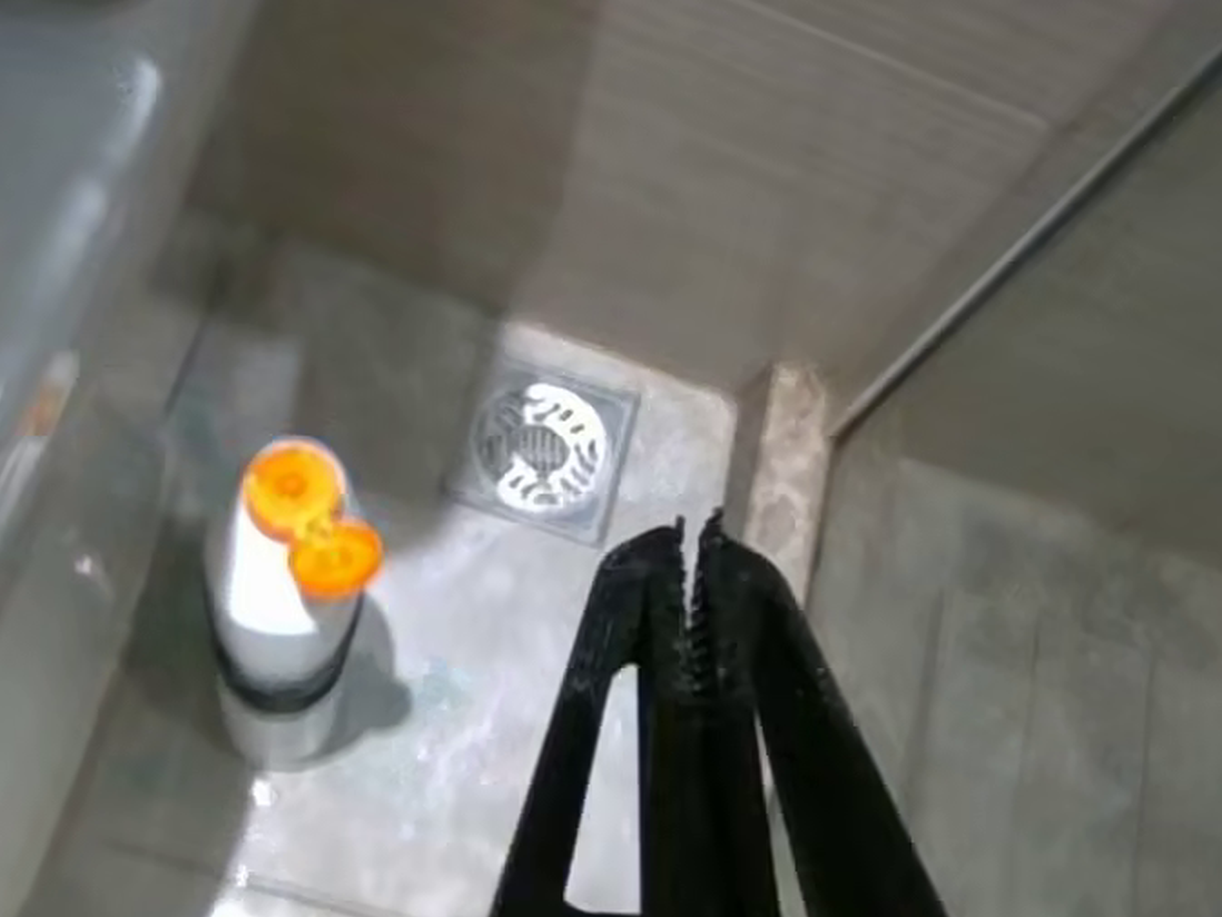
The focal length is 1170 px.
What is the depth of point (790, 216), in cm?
57.3
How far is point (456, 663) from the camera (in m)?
0.66
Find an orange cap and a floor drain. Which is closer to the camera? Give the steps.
Orange cap: at (336, 560), depth ≈ 38.0 cm
Floor drain: at (543, 447), depth ≈ 70.4 cm
Comparison: 38.0 < 70.4
Closer to the camera: orange cap
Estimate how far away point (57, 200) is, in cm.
22.3
